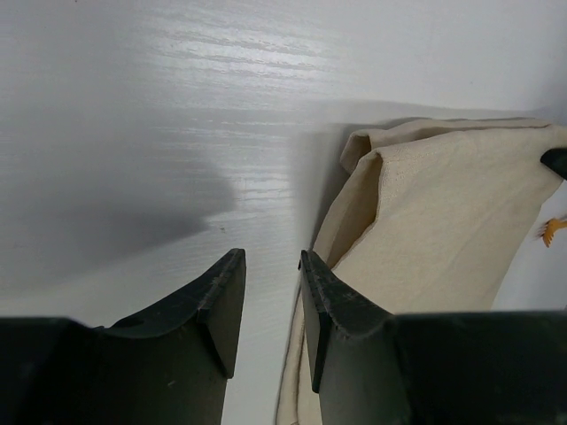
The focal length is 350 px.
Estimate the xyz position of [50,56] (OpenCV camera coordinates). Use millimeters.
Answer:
(-73, -50, 106)

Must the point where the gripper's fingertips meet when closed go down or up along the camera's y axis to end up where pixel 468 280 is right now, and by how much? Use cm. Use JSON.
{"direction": "down", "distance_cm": 4.6}

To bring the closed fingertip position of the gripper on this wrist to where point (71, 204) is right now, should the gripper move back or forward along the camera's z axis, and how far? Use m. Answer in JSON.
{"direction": "back", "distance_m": 0.024}

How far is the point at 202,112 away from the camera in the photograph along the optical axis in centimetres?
13.8

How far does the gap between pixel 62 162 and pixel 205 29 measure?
0.070 meters

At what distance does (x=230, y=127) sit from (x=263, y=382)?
0.172 metres

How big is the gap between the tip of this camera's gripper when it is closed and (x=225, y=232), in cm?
3.1

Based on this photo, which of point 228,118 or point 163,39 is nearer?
point 163,39

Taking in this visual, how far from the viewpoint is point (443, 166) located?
0.715 ft

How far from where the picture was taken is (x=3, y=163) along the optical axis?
0.110 m

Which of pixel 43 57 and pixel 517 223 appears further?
pixel 517 223

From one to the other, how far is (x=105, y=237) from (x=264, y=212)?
0.072m

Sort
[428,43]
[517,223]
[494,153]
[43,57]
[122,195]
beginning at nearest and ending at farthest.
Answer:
[43,57] < [122,195] < [428,43] < [494,153] < [517,223]

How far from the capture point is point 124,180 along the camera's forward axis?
0.132m

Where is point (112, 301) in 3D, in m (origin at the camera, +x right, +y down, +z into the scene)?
(-0.076, 0.037, 0.150)

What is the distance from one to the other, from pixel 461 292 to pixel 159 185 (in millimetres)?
315

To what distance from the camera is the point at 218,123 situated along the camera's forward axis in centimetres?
14.3

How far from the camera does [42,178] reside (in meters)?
0.117

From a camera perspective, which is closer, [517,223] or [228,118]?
[228,118]

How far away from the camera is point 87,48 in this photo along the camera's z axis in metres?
0.110

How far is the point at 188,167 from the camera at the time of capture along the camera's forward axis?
14.4 centimetres

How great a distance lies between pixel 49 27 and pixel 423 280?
284mm

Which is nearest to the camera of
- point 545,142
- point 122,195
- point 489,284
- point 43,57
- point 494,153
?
point 43,57

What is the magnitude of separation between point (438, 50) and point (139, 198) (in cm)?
17.8

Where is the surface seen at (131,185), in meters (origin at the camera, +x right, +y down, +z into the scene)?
(-0.060, -0.012, 0.134)

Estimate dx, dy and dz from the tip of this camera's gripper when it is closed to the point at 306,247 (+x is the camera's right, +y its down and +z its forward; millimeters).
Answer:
(18, 1, 52)

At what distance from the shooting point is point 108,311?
0.151 m
